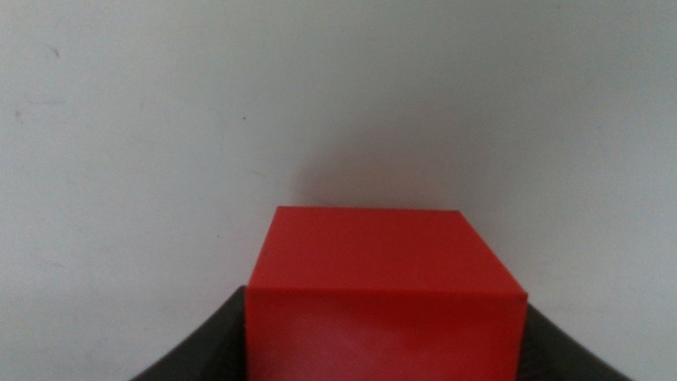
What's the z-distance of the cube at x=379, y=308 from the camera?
Approximately 98 millimetres.
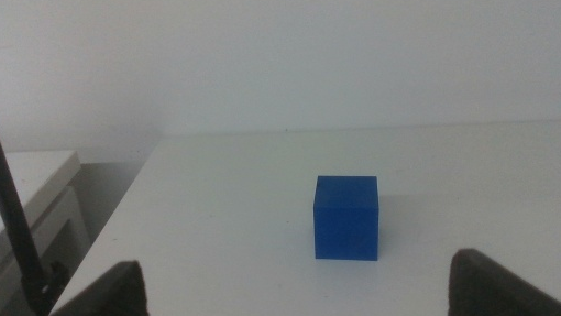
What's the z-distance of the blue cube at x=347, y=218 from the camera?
Approximately 388 millimetres.
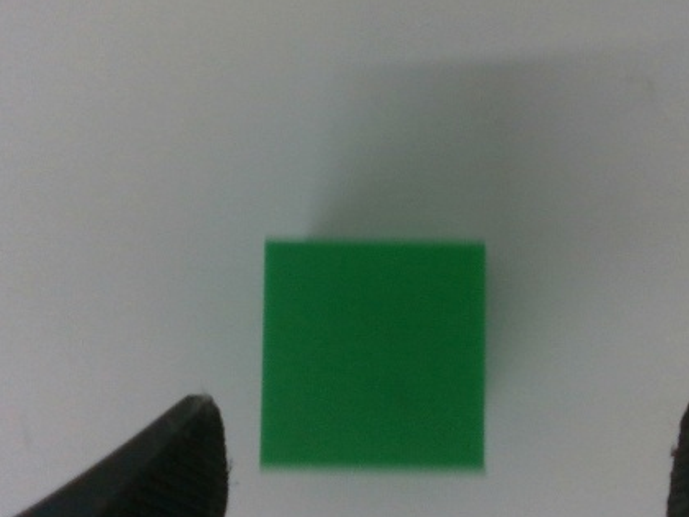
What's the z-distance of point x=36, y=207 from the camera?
Approximately 218 millimetres.
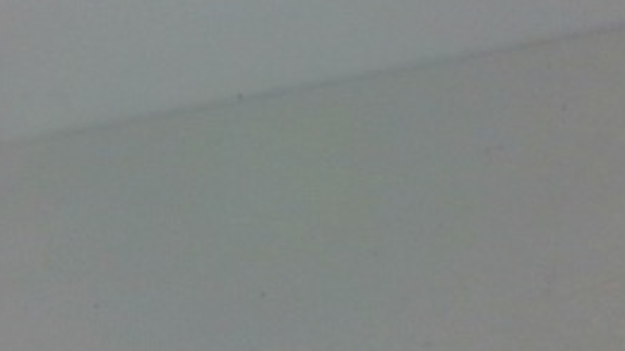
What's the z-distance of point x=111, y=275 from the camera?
Approximately 514 millimetres.
